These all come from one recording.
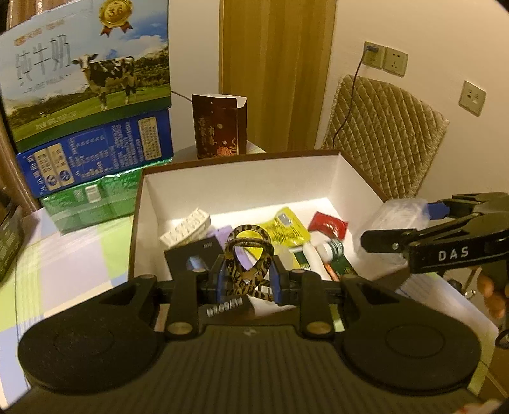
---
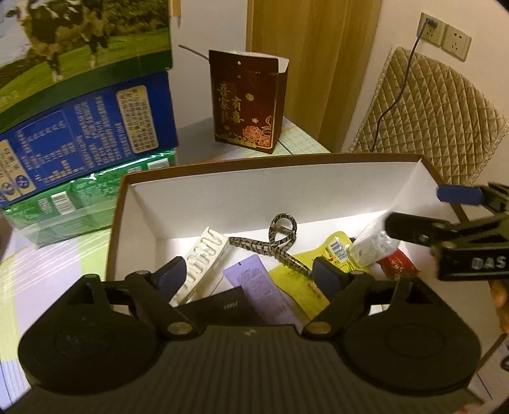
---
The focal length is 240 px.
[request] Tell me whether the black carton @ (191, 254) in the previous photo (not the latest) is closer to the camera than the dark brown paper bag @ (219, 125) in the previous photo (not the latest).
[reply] yes
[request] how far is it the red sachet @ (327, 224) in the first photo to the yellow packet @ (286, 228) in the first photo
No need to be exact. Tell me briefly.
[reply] Approximately 0.07m.
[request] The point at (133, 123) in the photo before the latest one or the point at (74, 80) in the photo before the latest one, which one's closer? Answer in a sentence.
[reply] It looks like the point at (74, 80) in the photo before the latest one is nearer.
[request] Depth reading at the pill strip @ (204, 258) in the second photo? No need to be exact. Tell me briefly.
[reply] Depth: 0.23m.
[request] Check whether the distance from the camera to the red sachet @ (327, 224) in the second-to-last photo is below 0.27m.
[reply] no
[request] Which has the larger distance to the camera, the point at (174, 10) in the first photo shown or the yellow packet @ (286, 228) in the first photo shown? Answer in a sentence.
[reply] The point at (174, 10) in the first photo shown is further away.
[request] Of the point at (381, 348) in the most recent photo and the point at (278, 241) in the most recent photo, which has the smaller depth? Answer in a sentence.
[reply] The point at (381, 348) in the most recent photo is closest.
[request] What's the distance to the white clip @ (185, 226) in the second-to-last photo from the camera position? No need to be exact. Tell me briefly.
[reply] I'd say 0.35m.
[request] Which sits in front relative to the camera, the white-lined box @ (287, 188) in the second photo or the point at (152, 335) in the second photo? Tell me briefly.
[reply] The point at (152, 335) in the second photo, I think.
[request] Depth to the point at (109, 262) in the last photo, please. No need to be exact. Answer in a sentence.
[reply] The point at (109, 262) in the last photo sits about 0.14m away.
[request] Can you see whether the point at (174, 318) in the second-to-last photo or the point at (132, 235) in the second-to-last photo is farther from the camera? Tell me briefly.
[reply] The point at (132, 235) in the second-to-last photo is deeper.
